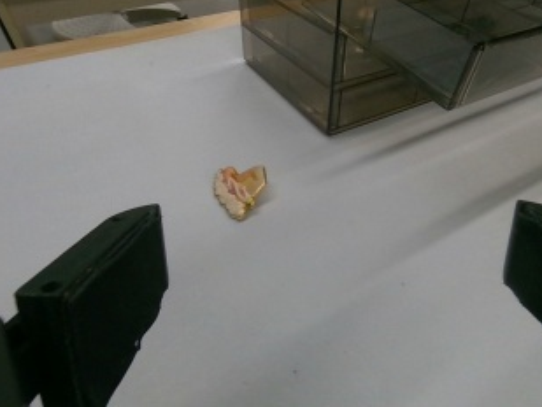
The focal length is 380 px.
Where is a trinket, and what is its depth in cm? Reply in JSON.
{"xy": [241, 192], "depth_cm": 21.4}
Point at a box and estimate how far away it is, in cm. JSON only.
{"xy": [379, 46], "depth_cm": 20.0}
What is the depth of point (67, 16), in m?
1.196
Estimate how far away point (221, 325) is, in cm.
16.6
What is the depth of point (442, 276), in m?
0.187
